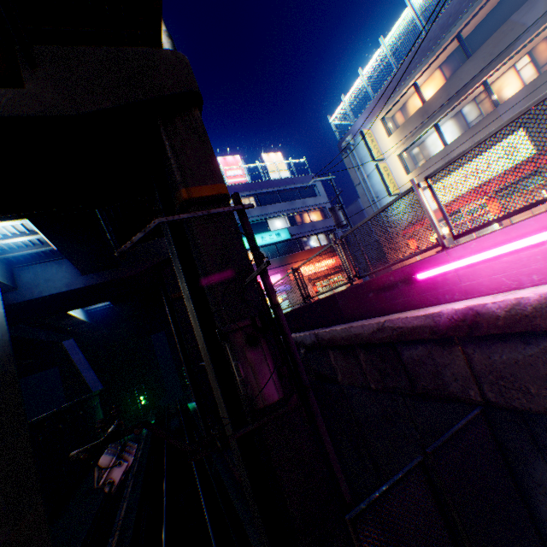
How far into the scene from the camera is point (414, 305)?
15.9ft

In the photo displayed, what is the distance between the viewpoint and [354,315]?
637cm

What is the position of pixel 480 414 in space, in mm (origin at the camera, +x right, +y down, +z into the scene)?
(2851, 1934, 3762)

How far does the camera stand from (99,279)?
17.9 metres

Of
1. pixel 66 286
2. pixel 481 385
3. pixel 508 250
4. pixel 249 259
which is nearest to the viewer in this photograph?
pixel 508 250

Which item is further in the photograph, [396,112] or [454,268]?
[396,112]

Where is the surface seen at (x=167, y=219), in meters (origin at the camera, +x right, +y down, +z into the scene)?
(-2.12, -1.09, 5.48)

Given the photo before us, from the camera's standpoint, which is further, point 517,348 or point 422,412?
point 422,412

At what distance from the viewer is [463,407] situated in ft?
13.6

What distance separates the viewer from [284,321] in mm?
5844

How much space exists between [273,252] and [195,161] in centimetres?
2184

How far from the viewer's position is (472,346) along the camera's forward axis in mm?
3762

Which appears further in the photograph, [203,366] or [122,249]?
[203,366]

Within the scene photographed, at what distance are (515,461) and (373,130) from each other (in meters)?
21.0

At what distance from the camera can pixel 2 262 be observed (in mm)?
15430

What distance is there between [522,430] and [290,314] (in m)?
6.44

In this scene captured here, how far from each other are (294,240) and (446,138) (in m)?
17.0

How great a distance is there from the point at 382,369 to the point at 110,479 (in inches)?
192

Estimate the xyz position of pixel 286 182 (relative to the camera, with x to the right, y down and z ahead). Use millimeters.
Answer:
(1555, -10681, 32094)

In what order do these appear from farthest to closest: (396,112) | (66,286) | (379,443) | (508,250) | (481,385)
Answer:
(396,112) → (66,286) → (379,443) → (481,385) → (508,250)

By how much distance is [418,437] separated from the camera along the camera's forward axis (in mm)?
5160

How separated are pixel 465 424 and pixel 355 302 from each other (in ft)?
9.78

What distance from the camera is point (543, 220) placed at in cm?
305
